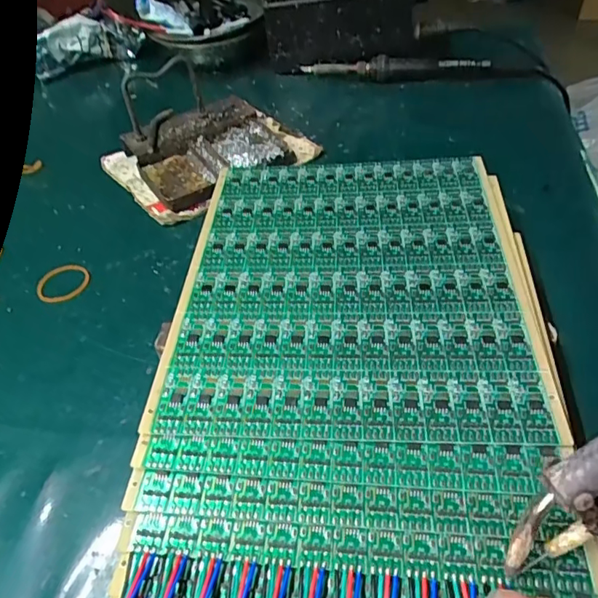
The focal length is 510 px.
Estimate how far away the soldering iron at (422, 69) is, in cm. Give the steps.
Edge pixels: (298, 69), (541, 69)
True size parallel to the image plane ≈ 23.5 cm
Size in pixels = 541 - 298 = 243 px
Distance from the camera = focal length · true size / size in pixels = 510 · 23.5 / 243 = 49.3 cm
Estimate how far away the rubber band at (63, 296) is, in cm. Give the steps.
Edge pixels: (36, 292), (90, 275)
True size parallel to the image plane ≈ 3.8 cm
Size in pixels = √((90 - 36)² + (292 - 275)²) = 57 px
Distance from the camera = focal length · true size / size in pixels = 510 · 3.8 / 57 = 34.0 cm
